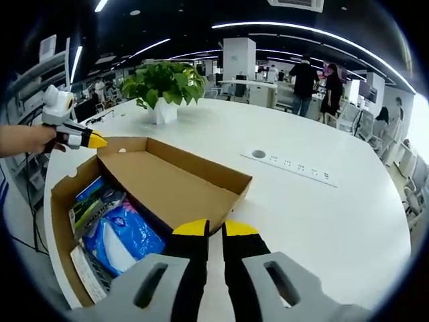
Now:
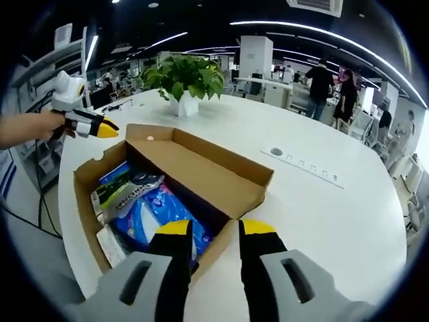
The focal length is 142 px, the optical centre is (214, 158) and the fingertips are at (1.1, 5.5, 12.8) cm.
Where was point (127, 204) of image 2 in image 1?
[94, 224]
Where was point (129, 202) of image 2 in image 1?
[95, 221]
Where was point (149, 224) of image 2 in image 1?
[114, 244]
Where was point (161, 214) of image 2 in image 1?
[124, 234]
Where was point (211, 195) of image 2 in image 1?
[181, 208]
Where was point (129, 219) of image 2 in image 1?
[96, 239]
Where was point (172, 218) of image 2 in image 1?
[136, 237]
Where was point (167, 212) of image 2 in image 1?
[130, 232]
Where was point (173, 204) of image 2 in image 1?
[136, 223]
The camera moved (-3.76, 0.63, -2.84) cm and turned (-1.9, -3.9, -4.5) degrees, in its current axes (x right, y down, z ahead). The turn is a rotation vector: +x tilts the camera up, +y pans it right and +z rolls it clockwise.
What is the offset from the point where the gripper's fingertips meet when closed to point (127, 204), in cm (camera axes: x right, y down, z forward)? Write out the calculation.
Same point in image 1: (94, 224)
Lens distortion: too large to triangulate
Estimated depth ≈ 16.4 cm
Right of the camera ≈ -12.2 cm
Down from the camera ≈ 6.5 cm
From the fingertips = (right, down, depth) − fingertips = (-12.2, 6.5, 16.4) − (1.1, 5.5, 12.8) = (-13.3, 1.0, 3.6) cm
Is that point where the fingertips would close? no
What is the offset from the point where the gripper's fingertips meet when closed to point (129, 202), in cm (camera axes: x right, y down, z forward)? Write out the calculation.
Same point in image 1: (95, 221)
Lens distortion: too large to triangulate
Estimated depth ≈ 16.6 cm
Right of the camera ≈ -11.9 cm
Down from the camera ≈ 6.1 cm
From the fingertips = (right, down, depth) − fingertips = (-11.9, 6.1, 16.6) − (1.1, 5.5, 12.8) = (-13.0, 0.6, 3.8) cm
Is that point where the fingertips would close? no
